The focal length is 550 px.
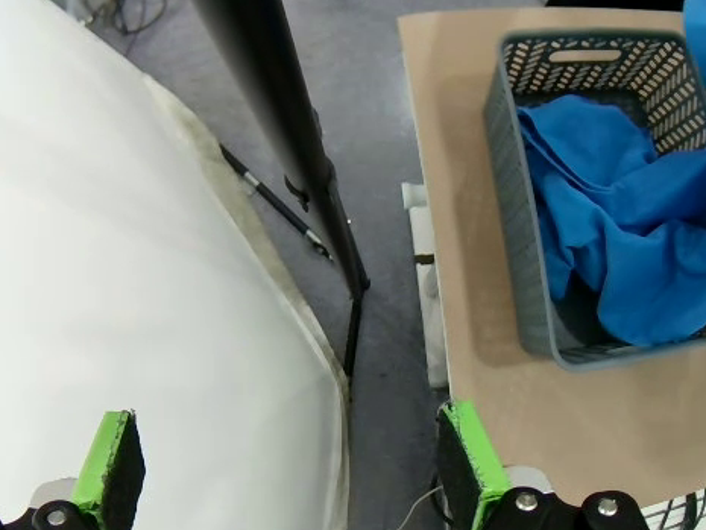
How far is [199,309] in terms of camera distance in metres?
0.695

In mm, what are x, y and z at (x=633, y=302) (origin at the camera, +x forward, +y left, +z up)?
(465, -260, -35)

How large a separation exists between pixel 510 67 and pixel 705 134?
212 millimetres

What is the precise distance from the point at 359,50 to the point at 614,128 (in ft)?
3.888

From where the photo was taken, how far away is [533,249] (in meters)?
0.452

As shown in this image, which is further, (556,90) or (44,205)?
(556,90)

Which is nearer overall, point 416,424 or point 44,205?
point 44,205

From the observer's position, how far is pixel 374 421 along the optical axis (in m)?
1.407

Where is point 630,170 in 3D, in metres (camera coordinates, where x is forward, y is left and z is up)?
(0.470, -0.263, 0.088)

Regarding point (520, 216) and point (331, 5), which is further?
point (331, 5)

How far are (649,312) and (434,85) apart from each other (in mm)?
328

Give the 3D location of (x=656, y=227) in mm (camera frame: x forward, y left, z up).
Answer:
(466, -287, 35)

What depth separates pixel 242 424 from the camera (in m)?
0.637

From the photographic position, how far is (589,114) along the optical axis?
1.561 ft

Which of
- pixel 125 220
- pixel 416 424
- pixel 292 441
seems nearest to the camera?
pixel 125 220

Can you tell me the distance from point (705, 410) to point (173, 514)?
57.3cm

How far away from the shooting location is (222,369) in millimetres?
644

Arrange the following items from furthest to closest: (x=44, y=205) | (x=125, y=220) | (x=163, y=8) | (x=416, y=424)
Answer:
(x=163, y=8) → (x=416, y=424) → (x=125, y=220) → (x=44, y=205)

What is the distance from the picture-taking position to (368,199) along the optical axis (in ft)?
4.844

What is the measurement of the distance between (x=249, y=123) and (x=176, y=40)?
39.5cm

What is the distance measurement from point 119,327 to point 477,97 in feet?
1.443

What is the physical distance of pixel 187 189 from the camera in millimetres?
1152

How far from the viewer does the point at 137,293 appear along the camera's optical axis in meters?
0.540
